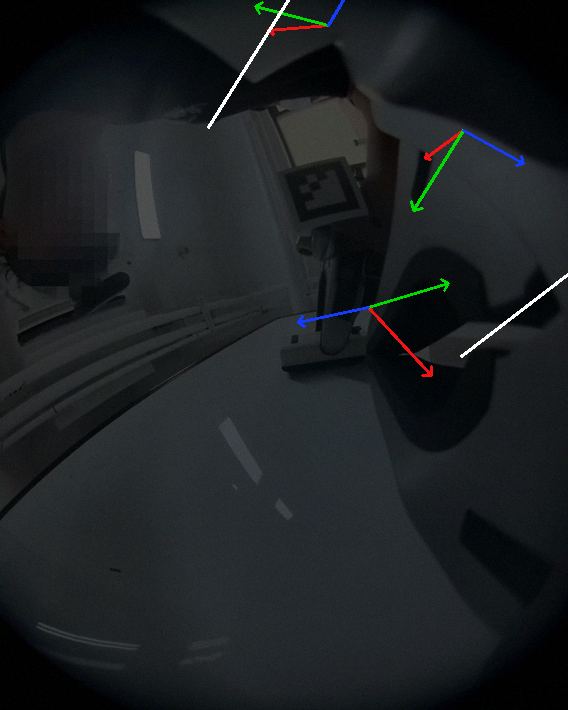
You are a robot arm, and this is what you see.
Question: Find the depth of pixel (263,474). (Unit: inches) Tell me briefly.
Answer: Approximately 3.8 inches.

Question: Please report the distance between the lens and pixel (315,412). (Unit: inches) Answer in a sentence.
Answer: It's roughly 5.6 inches from the lens.

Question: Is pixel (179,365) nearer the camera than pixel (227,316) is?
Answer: Yes.

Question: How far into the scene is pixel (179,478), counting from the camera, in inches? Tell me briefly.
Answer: 3.9 inches from the camera.

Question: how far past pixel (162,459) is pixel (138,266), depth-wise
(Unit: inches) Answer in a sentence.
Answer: Pixel (138,266) is farther by 54.0 inches.

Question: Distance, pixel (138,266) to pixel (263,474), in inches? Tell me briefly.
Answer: ~98.2 inches

